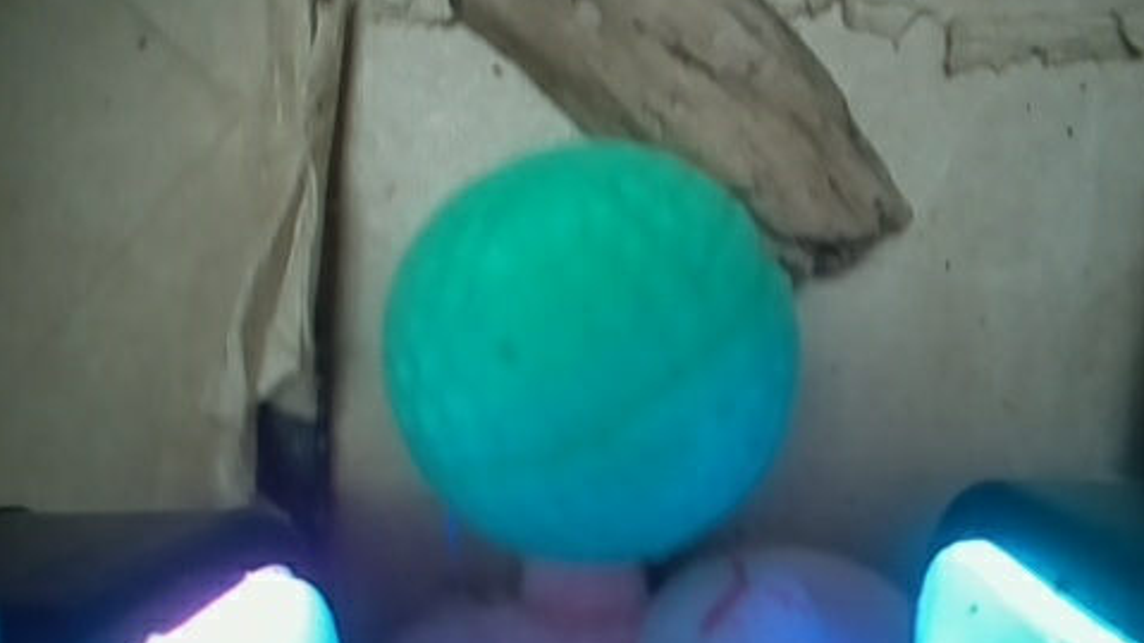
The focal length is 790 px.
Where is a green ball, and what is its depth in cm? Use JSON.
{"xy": [591, 321], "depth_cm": 5.9}
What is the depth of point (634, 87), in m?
0.081
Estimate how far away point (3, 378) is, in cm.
10.1
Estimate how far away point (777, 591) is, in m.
0.068
